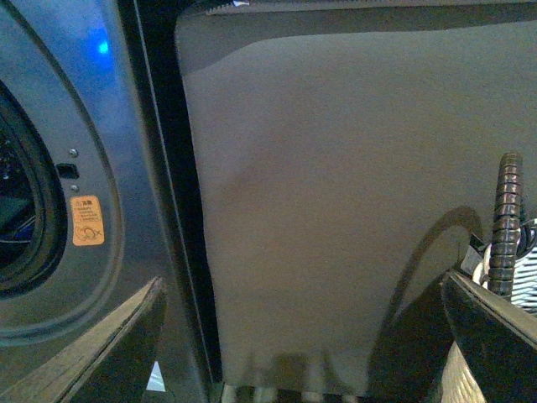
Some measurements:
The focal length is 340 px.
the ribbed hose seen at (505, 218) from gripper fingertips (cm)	15.9
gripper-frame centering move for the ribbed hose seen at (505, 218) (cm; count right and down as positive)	12.9, 3.3
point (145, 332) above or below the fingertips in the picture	below
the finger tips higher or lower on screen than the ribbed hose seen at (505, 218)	lower
